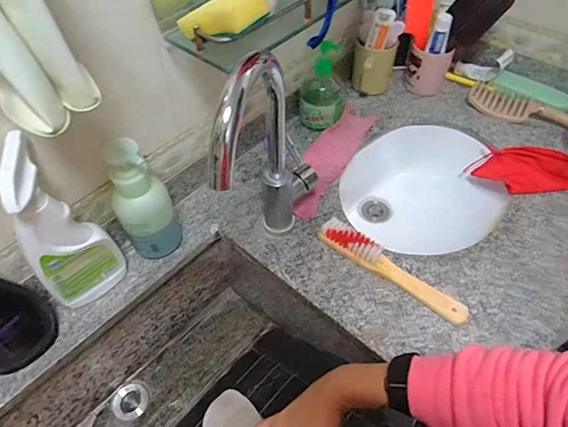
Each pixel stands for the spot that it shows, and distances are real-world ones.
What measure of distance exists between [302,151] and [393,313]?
0.37 m

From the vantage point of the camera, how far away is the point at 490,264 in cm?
64.0

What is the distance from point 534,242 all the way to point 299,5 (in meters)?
0.51

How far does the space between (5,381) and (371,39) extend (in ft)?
2.71

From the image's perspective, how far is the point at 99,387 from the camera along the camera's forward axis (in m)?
0.69

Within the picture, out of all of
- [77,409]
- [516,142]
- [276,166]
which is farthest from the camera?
[516,142]

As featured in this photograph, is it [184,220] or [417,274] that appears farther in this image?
[184,220]

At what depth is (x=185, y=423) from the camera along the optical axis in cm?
68.8

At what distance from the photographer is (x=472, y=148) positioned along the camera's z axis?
86.5cm

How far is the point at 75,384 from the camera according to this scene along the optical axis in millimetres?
634

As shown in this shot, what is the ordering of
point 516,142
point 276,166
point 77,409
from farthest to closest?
point 516,142 → point 77,409 → point 276,166

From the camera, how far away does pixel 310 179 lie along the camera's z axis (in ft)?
2.15

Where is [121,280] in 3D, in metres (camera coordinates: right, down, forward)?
(-0.245, 0.101, 0.630)

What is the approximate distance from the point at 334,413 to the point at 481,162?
2.045 feet

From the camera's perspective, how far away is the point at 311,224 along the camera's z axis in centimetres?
69.0

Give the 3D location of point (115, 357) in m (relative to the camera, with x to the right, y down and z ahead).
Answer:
(-0.273, 0.234, 0.677)

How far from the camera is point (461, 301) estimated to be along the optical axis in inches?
23.66

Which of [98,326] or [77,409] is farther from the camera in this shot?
[77,409]

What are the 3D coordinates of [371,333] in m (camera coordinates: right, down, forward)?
(0.120, 0.163, 0.569)

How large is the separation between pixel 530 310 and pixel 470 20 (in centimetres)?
59.2

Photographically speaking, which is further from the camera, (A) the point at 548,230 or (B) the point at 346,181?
(B) the point at 346,181

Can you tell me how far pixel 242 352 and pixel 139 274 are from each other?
25.6 cm

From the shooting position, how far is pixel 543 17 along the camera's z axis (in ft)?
2.89
